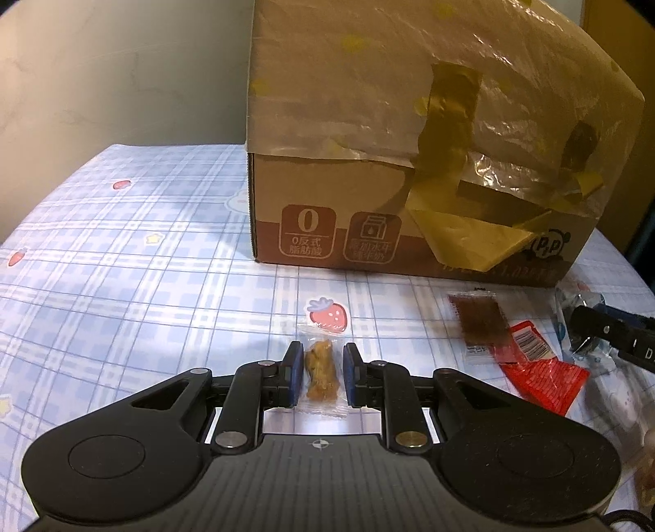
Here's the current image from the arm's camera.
What is the depth value of the red packet @ (x=540, y=368)?
Answer:
Close to 16.3 centimetres.
The box @ (x=409, y=164) and the flat brown packet @ (x=481, y=323): which of them is farther from the lens?
Answer:
My answer is the flat brown packet.
Of the spot at (x=130, y=407) and the spot at (x=245, y=227), which lies nearer to the camera?
Answer:
Closer: the spot at (x=130, y=407)
